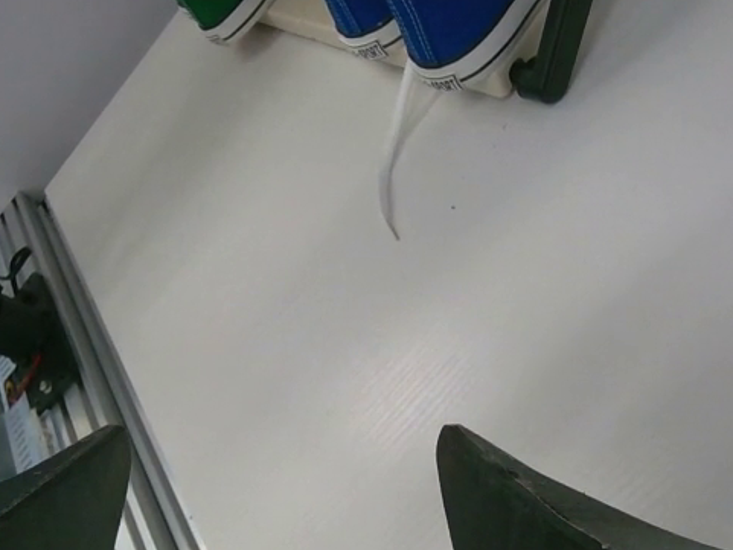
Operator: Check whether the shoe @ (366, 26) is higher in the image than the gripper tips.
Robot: Yes.
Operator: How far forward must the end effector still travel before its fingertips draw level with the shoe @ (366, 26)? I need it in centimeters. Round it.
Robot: Roughly 38 cm.
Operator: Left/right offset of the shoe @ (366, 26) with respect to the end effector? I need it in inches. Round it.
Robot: 2 in right.
